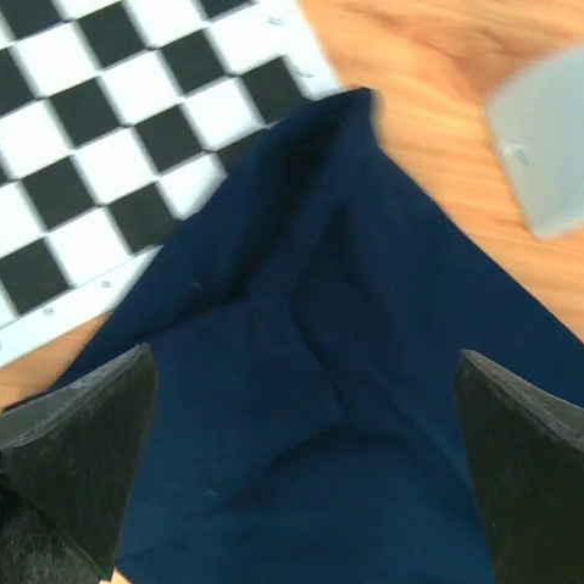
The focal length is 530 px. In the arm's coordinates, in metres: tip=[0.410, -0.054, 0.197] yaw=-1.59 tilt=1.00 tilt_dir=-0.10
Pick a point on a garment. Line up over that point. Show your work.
Garment: pixel (312, 299)
Going straight down, the gripper lands at: (264, 354)
Error right in the picture ≈ 0.028 m
Error up in the picture ≈ 0.034 m
Picture right, in the arm's axes = (cos(yaw), sin(yaw)) = (cos(-1.59), sin(-1.59)) = (-0.019, -1.000)
Picture up, in the arm's axes = (-sin(yaw), cos(yaw)) = (1.000, -0.019)
Move = error right × picture right + error up × picture up = 0.028 × (-0.019, -1.000) + 0.034 × (1.000, -0.019) = (0.033, -0.029) m
Target = tip + move = (0.410, -0.054) + (0.033, -0.029) = (0.443, -0.083) m
Length of the move = √(0.033² + (-0.029)²) = 0.044 m
Lined up before the move (within 0.02 m)? 0.044 ≥ 0.02, so no
